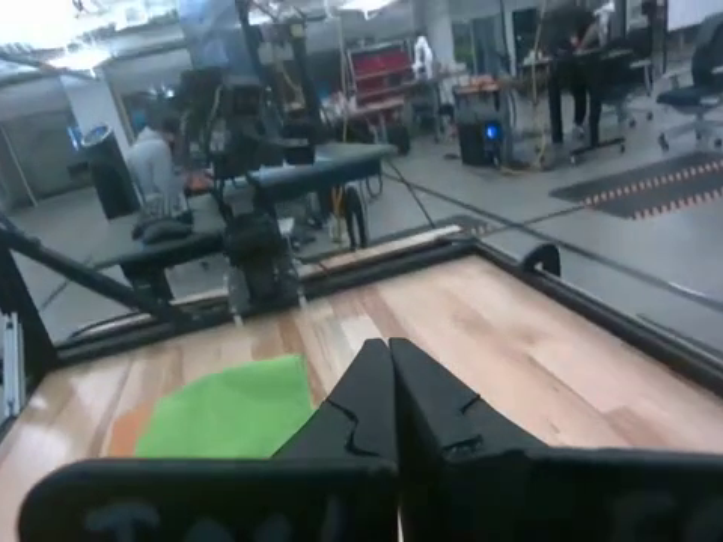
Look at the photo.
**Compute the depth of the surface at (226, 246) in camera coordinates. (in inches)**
About 29.7 inches

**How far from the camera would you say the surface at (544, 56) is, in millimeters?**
About 4377 millimeters

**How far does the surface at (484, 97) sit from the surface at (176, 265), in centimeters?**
About 444.9 centimeters

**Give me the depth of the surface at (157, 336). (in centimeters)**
About 76.0 centimeters

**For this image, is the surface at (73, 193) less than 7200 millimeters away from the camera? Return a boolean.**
True

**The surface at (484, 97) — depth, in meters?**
About 4.886 meters

